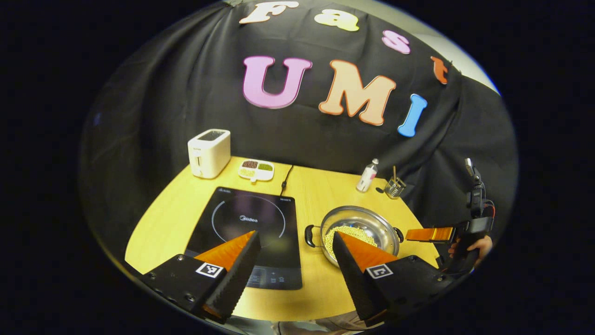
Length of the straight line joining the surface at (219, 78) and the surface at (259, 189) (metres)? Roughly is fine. About 0.63 m.
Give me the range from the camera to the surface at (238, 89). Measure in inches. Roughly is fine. Looks like 22 in.
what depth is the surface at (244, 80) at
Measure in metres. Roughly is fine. Looks like 0.53 m.
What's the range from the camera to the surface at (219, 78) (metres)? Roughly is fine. Roughly 0.51 m from the viewpoint.
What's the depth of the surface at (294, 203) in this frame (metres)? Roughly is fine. The camera is 0.46 m from the surface at (294, 203).
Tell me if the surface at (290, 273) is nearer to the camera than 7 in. no
